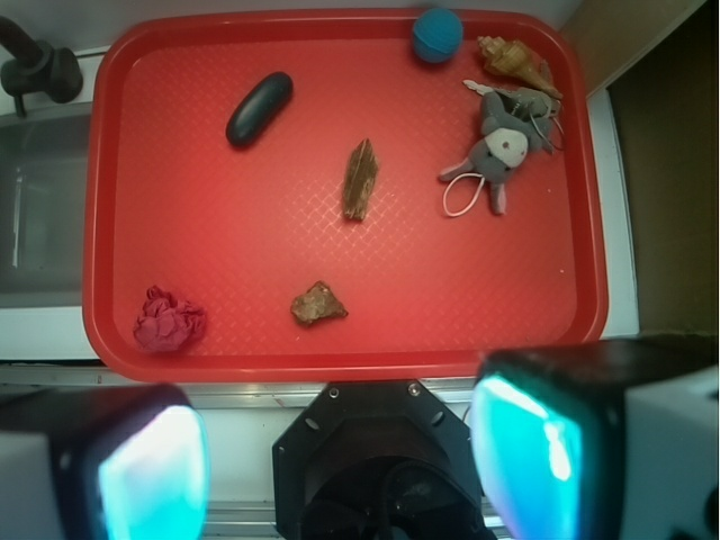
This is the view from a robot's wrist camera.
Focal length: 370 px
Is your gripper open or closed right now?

The gripper is open, with its two fingers spread well apart.

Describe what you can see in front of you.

A red tray sits on a light surface, holding a blue ball, a shell, a grey plush toy with keys, a dark oblong object, two brown rough pieces and a crumpled pinkish-red item. To the left are part of a grey basin and a dark tap-like fitting. Your gripper's fingers, with glowing blue-white pads, show at the bottom.

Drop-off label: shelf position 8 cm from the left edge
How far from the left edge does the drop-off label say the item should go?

8 cm

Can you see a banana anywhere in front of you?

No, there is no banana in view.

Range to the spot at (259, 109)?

28.7 centimetres

